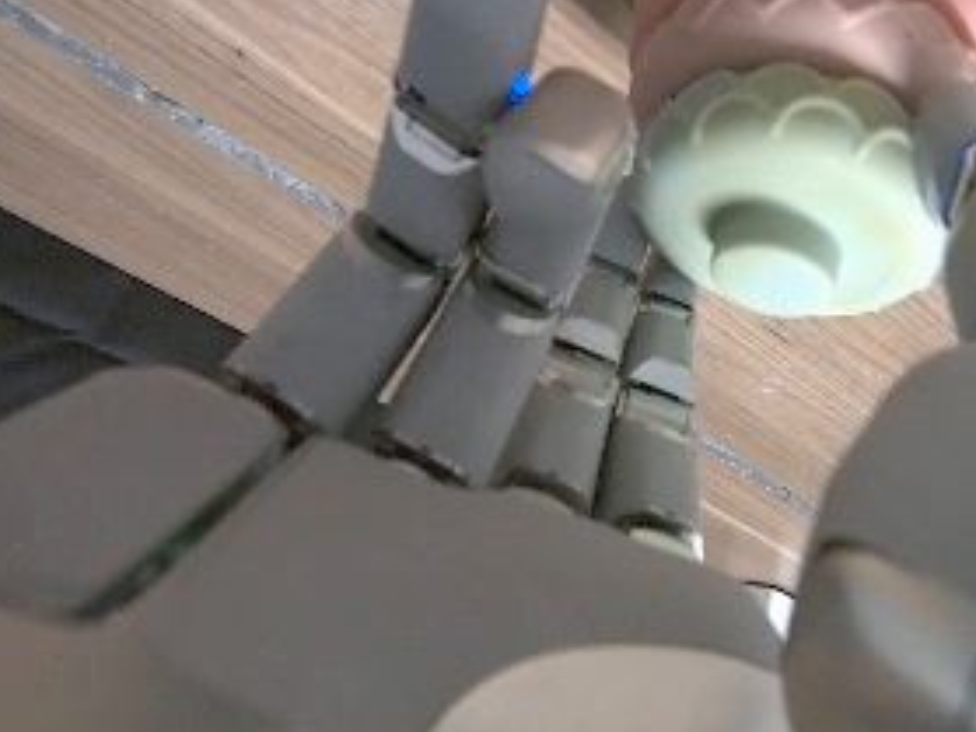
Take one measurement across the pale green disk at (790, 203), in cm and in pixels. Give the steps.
Real size ≈ 4.3 cm
Edges: (790, 64), (790, 316)
Size in the image = 316 - 64 = 252 px
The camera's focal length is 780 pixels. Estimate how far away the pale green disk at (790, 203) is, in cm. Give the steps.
Depth = focal length × real size / size in the image = 780 × 4.3 / 252 = 13.3 cm
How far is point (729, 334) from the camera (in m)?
0.356
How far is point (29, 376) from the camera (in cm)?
47.9
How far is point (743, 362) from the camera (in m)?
0.374
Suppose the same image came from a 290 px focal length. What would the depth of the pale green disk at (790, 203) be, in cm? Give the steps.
Depth = focal length × real size / size in the image = 290 × 4.3 / 252 = 4.9 cm
